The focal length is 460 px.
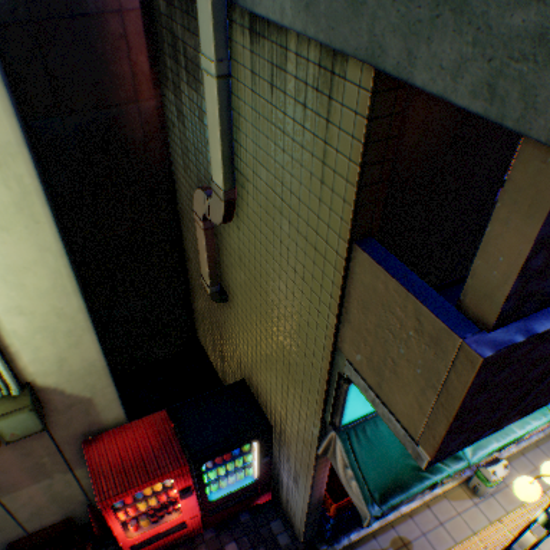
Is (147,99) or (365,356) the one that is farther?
(147,99)

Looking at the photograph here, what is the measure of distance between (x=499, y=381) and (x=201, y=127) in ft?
13.1

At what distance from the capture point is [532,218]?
7.03 ft

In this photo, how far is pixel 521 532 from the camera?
5.81 meters

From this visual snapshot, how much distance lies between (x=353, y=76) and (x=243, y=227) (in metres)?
2.48

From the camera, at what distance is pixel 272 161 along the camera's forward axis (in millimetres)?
3882

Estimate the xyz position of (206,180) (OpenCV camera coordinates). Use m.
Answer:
(-0.84, -1.11, 5.65)

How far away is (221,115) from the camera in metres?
4.00

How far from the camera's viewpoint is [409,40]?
2197mm

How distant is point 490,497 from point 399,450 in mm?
3665

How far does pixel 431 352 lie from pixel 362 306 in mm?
682

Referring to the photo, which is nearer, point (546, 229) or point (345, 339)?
point (546, 229)

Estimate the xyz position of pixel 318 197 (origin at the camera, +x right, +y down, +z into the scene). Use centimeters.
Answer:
(30, -54, 337)

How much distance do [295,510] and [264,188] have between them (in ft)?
15.5

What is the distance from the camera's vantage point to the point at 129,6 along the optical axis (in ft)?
18.5

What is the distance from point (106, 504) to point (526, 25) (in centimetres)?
561

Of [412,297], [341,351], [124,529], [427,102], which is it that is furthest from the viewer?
[124,529]

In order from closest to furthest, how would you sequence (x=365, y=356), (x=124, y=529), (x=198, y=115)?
(x=365, y=356), (x=198, y=115), (x=124, y=529)

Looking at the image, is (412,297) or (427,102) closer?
(412,297)

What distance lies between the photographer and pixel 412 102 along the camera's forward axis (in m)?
2.96

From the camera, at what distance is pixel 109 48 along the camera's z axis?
575cm

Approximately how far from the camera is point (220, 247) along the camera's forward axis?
592 centimetres

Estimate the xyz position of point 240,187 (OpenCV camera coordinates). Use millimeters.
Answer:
(-351, -850, 4688)
